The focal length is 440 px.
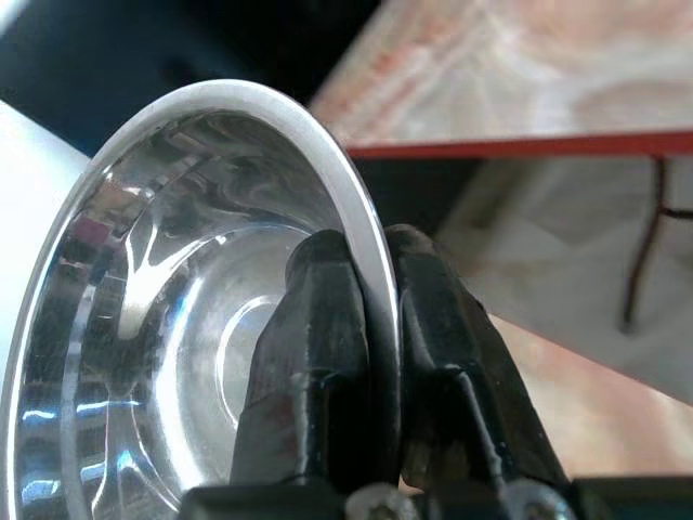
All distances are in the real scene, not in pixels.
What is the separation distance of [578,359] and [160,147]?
16.7 centimetres

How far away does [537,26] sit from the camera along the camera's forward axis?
1.080 feet

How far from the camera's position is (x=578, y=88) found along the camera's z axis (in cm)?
25.2

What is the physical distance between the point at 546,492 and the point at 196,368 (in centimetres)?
12.2

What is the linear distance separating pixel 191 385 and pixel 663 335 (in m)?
0.952

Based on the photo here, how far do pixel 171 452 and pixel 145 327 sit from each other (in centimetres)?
4.3

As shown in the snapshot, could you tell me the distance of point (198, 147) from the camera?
124 millimetres

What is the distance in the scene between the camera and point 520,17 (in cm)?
36.1

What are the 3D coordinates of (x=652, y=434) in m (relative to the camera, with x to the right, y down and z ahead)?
(0.096, 0.056, 0.134)

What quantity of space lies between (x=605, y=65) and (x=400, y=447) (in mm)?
264

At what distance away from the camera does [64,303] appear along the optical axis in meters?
0.149

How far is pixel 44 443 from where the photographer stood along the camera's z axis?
0.140 metres

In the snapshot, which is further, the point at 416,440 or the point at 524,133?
the point at 524,133

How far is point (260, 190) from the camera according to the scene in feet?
0.424

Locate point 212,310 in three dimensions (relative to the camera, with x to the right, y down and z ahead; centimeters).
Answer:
(-4.5, 1.9, 15.0)

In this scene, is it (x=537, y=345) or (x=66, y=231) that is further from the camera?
(x=537, y=345)

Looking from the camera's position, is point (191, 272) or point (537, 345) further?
point (537, 345)

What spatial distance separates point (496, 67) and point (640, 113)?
0.163 meters

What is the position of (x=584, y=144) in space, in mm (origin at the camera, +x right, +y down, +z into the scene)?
(128, -59, 232)

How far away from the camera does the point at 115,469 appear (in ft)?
0.462

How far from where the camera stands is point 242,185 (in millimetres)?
131

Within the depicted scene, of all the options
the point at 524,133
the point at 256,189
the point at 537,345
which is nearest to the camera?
the point at 256,189

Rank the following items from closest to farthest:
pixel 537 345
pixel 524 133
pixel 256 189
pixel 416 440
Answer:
pixel 416 440 < pixel 256 189 < pixel 537 345 < pixel 524 133
